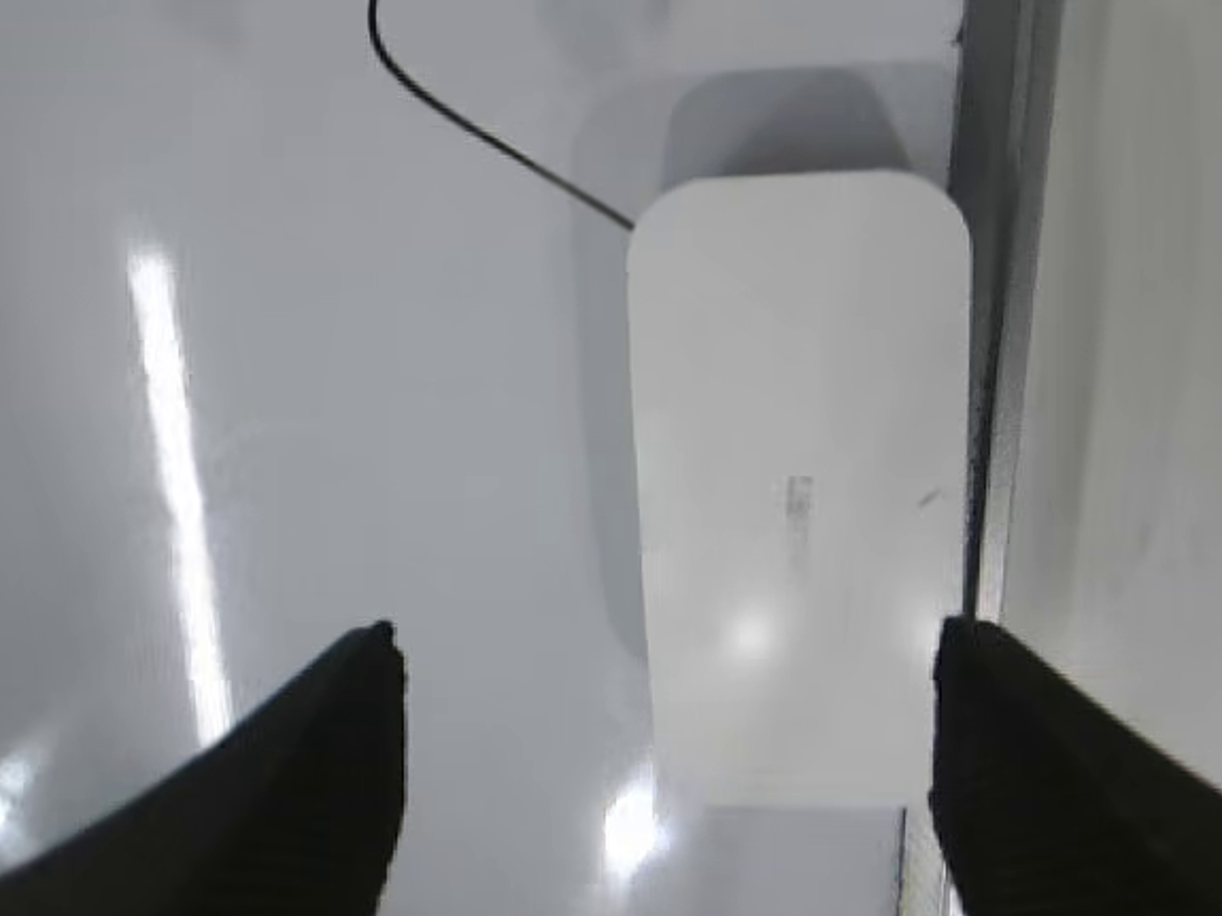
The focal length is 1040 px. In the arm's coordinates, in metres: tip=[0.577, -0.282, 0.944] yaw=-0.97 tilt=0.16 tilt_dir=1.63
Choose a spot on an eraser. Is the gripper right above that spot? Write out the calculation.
Eraser: pixel (798, 479)
Going straight down, the gripper lands at: (715, 460)
Offset right in the picture ≈ 0.015 m
Offset up in the picture ≈ -0.003 m
Picture right, in the arm's axes = (cos(yaw), sin(yaw)) = (cos(-0.97), sin(-0.97)) = (0.565, -0.825)
Picture up, in the arm's axes = (-sin(yaw), cos(yaw)) = (0.825, 0.565)
Move = offset right * picture right + offset up * picture up = 0.015 * (0.565, -0.825) + (-0.003) * (0.825, 0.565) = (0.006, -0.014) m
New position = tip + move = (0.577, -0.282) + (0.006, -0.014) = (0.583, -0.296) m
Distance to move = sqrt(0.006^2 + (-0.014)^2) = 0.015 m
Lined up (within 0.02 m)? 0.015 < 0.02, so yes
